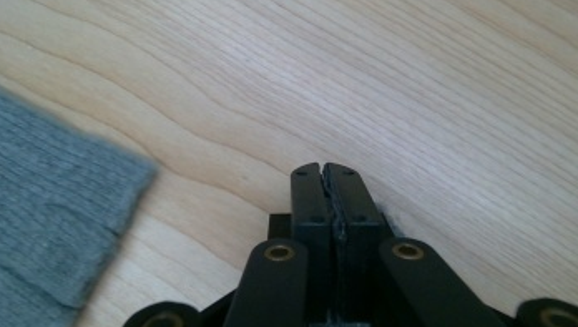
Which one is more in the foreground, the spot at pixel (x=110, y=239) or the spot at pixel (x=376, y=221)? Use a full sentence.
Of the spot at pixel (x=110, y=239) and the spot at pixel (x=376, y=221), the lower depth value goes to the spot at pixel (x=376, y=221).
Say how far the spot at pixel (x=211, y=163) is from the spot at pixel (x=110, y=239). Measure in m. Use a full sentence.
The spot at pixel (x=211, y=163) and the spot at pixel (x=110, y=239) are 0.038 metres apart.
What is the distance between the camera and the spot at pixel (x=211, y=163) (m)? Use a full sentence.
The distance between the camera and the spot at pixel (x=211, y=163) comes out to 0.119 metres.
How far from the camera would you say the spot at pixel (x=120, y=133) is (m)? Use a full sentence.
The estimated depth of the spot at pixel (x=120, y=133) from the camera is 0.122 metres.
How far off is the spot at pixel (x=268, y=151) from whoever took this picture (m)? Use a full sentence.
The distance between the lens and the spot at pixel (x=268, y=151) is 0.120 metres.
